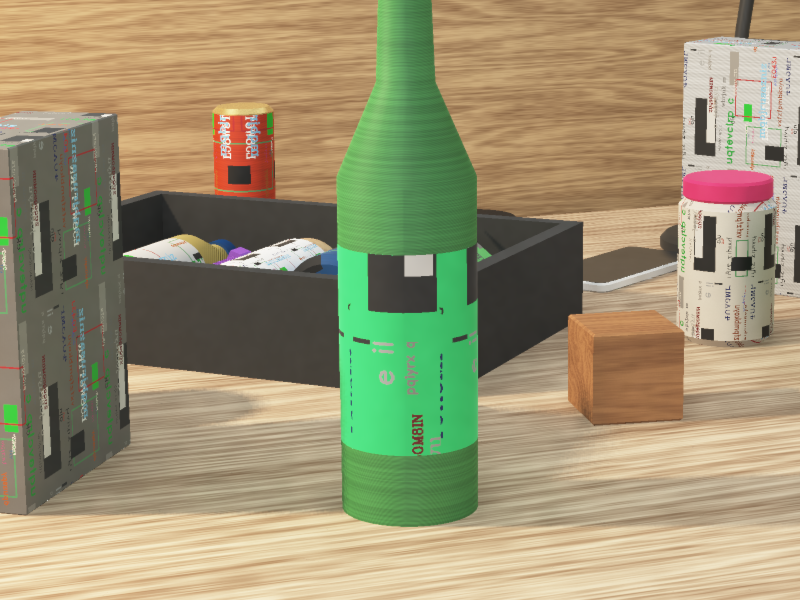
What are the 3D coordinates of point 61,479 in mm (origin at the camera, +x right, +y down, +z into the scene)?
(-194, 103, 1223)

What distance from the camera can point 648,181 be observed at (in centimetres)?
213.3

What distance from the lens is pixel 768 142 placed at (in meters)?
1.690

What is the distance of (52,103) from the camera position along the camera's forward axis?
191.4 centimetres

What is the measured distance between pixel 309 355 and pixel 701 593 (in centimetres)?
46.0

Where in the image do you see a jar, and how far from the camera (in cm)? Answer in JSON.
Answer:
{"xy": [726, 258], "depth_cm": 152.3}

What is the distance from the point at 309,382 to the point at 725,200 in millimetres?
325

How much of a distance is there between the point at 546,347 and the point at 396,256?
441 mm

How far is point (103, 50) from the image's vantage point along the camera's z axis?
1920 mm

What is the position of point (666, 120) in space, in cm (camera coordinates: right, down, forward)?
(26.5, -17.9, 212.6)

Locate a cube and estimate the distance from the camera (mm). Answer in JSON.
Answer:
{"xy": [625, 367], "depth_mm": 1340}

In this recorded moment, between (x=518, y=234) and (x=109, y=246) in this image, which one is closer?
(x=109, y=246)

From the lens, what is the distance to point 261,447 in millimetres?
1308

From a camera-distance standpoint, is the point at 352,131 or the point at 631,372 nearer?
the point at 631,372

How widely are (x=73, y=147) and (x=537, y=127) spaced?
0.925 metres

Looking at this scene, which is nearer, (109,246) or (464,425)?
(464,425)

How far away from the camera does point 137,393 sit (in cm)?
143.6

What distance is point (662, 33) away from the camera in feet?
6.908

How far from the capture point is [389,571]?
108.9cm
